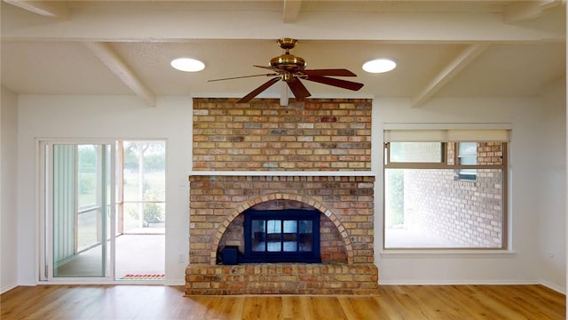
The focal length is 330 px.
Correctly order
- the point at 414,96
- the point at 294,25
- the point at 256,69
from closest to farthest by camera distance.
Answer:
the point at 294,25, the point at 256,69, the point at 414,96

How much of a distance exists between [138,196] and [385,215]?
5341 mm

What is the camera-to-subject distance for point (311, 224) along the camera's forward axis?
397cm

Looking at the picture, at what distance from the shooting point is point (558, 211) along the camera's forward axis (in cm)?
386

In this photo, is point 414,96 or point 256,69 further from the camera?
point 414,96

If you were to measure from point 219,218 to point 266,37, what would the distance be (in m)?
2.24

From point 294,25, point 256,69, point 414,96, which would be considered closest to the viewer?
point 294,25

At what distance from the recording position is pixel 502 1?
2332mm

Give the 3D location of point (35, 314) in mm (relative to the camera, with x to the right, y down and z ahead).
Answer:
(-2432, 1504, 3180)

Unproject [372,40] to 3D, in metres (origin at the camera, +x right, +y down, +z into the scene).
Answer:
(0.67, -0.91, 2.48)

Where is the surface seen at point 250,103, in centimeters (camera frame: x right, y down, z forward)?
(-40, -67, 389)

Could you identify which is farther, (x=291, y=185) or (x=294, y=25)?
(x=291, y=185)

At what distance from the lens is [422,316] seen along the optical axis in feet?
10.4

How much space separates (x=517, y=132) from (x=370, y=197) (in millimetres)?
2051

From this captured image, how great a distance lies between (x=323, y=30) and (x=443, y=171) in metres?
2.68

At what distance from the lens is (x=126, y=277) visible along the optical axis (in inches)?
164

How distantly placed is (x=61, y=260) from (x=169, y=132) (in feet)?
6.92

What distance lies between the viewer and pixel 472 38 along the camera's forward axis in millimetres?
2494

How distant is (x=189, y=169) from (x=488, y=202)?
379 cm

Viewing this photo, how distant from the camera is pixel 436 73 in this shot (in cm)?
339

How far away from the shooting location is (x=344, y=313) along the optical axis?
10.6ft

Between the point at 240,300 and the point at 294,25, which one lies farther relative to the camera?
the point at 240,300

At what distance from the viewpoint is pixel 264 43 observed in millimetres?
2836
